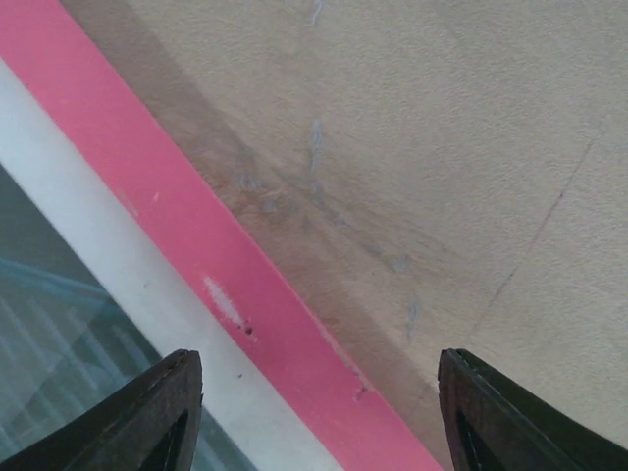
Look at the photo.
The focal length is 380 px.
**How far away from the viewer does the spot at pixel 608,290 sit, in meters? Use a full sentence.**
Along the camera's viewing axis, the spot at pixel 608,290 is 0.130 meters out.

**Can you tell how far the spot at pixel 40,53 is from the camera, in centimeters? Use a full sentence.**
From the viewpoint of this photo, the spot at pixel 40,53 is 10.4 centimeters away.

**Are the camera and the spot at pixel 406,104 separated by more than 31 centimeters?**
Nope.

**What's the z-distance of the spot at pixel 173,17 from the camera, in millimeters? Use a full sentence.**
The range from the camera to the spot at pixel 173,17 is 121 millimeters.

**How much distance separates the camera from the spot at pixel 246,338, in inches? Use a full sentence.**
The estimated depth of the spot at pixel 246,338 from the camera is 4.1 inches.

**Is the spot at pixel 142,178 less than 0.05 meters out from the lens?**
Nope.

